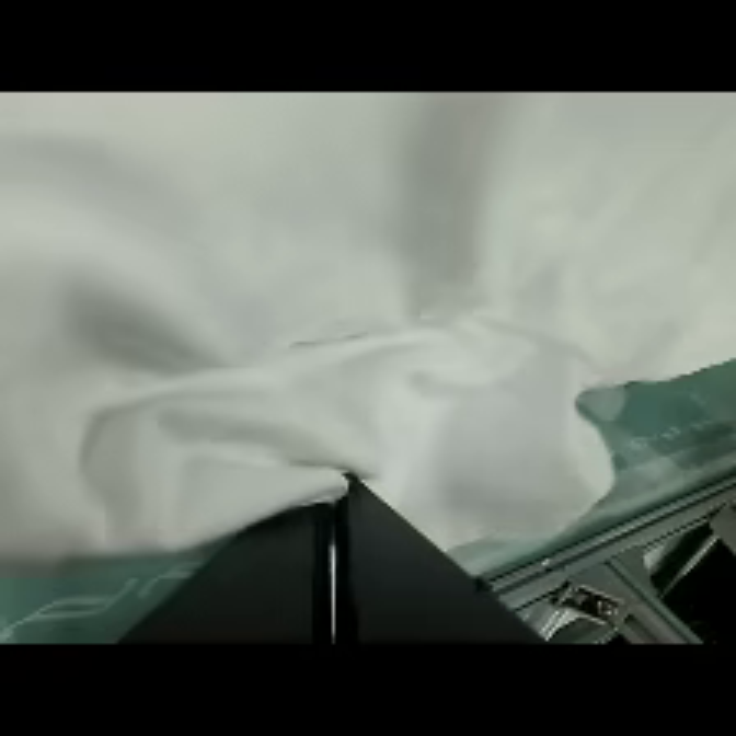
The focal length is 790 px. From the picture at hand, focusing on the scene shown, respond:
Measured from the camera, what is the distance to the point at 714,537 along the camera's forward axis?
0.554 meters
